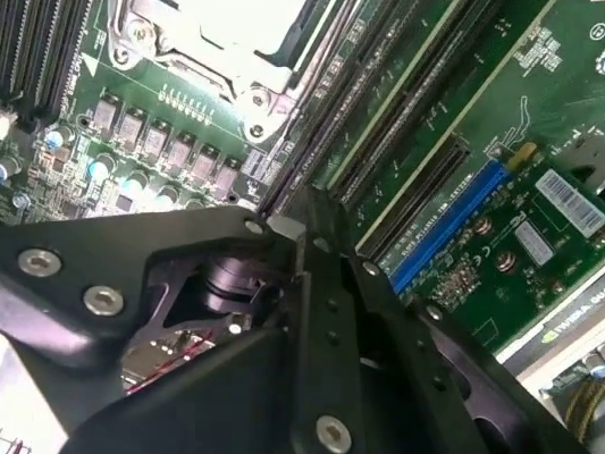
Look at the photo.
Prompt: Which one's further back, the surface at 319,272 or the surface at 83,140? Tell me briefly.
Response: Probably the surface at 83,140.

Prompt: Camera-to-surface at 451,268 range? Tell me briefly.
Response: It's 172 mm away.

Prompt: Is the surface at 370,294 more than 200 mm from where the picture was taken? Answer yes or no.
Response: no

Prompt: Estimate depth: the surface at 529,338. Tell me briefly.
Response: Somewhere near 130 mm.

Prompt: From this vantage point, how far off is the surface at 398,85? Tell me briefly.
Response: Maybe 159 mm.

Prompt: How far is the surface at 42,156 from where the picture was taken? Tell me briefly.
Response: I'd estimate 184 mm.

